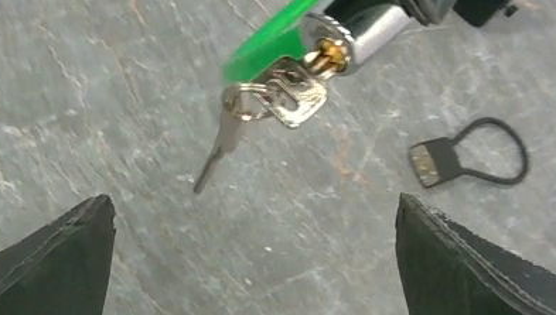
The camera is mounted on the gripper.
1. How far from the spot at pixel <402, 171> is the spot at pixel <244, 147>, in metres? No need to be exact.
0.13
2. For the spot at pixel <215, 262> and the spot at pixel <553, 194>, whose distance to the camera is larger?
spot at pixel <553, 194>
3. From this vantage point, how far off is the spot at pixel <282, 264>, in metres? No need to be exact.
0.38
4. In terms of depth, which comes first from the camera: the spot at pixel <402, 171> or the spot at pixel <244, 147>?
spot at pixel <244, 147>
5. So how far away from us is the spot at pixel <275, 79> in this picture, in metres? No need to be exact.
0.17
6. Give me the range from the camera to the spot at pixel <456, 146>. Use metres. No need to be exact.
0.51
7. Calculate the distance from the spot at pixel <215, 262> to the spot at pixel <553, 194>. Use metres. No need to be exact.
0.33
